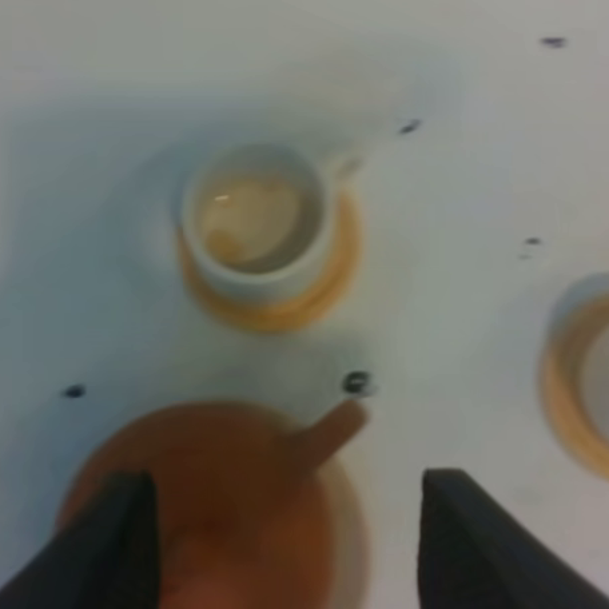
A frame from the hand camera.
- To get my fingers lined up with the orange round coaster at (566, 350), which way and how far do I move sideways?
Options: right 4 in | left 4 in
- right 4 in
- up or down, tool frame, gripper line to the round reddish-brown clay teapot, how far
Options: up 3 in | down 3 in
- down 3 in
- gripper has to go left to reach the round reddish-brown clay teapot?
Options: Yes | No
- Yes
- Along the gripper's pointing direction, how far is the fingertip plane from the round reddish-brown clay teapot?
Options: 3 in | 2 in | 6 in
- 3 in
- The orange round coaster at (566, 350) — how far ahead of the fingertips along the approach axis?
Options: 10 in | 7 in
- 7 in
